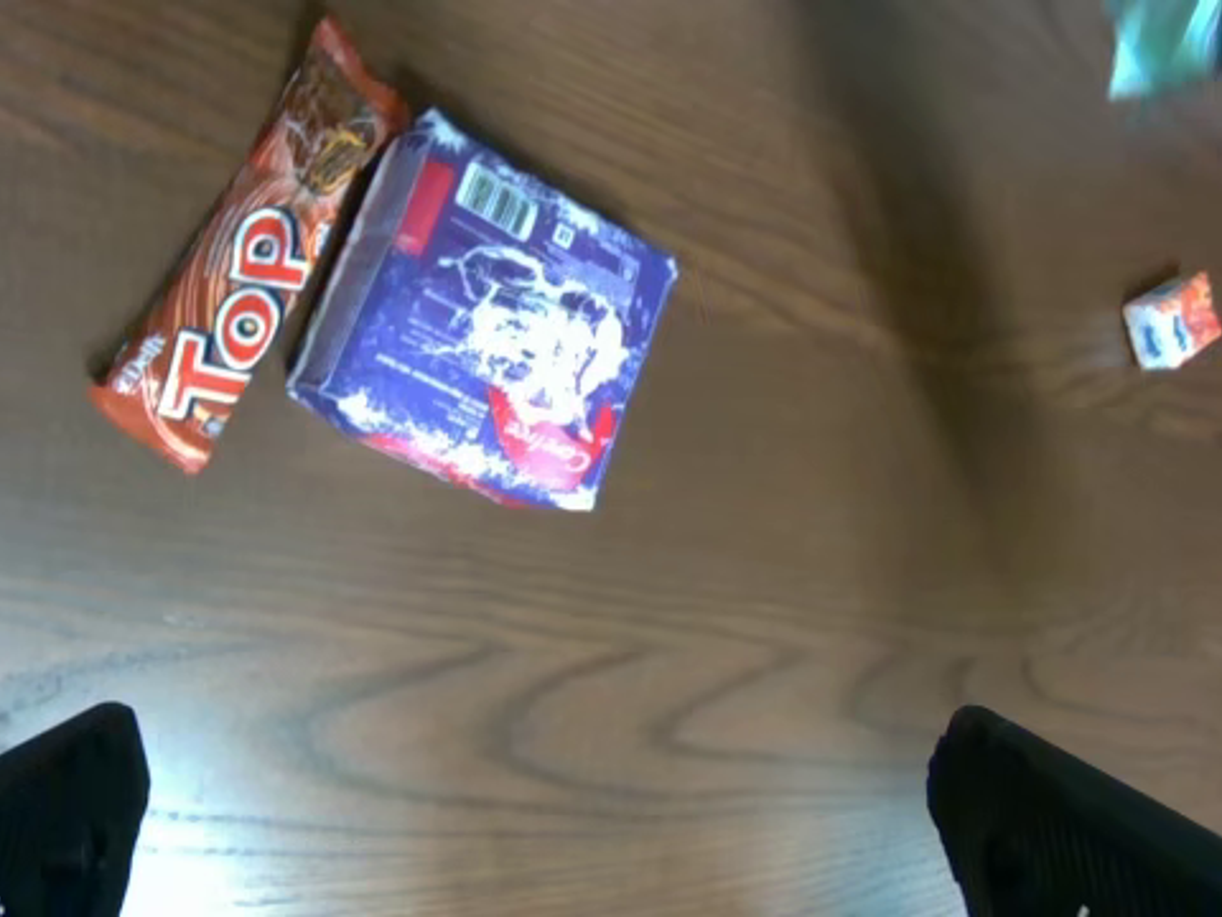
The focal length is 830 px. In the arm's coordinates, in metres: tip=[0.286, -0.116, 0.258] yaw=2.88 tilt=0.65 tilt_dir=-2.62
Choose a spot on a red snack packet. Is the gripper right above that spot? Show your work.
Red snack packet: pixel (169, 390)
Going straight down, the gripper lands at: (213, 531)
Error right in the picture ≈ -0.019 m
Error up in the picture ≈ 0.054 m
Picture right, in the arm's axes = (cos(yaw), sin(yaw)) = (cos(2.88), sin(2.88)) = (-0.966, 0.259)
Picture up, in the arm's axes = (-sin(yaw), cos(yaw)) = (-0.259, -0.966)
Move = error right × picture right + error up × picture up = -0.019 × (-0.966, 0.259) + 0.054 × (-0.259, -0.966) = (0.004, -0.057) m
Target = tip + move = (0.286, -0.116) + (0.004, -0.057) = (0.290, -0.173) m
Distance to move = √(0.004² + (-0.057)²) = 0.057 m
Lined up (within 0.02 m)? 0.057 ≥ 0.02, so no
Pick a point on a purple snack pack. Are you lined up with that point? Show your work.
Purple snack pack: pixel (487, 317)
Going straight down, the gripper lands at: (213, 531)
Error right in the picture ≈ 0.090 m
Error up in the picture ≈ 0.085 m
Picture right, in the arm's axes = (cos(yaw), sin(yaw)) = (cos(2.88), sin(2.88)) = (-0.966, 0.259)
Picture up, in the arm's axes = (-sin(yaw), cos(yaw)) = (-0.259, -0.966)
Move = error right × picture right + error up × picture up = 0.090 × (-0.966, 0.259) + 0.085 × (-0.259, -0.966) = (-0.109, -0.059) m
Target = tip + move = (0.286, -0.116) + (-0.109, -0.059) = (0.177, -0.175) m
Distance to move = √((-0.109)² + (-0.059)²) = 0.124 m
Lined up (within 0.02 m)? 0.124 ≥ 0.02, so no
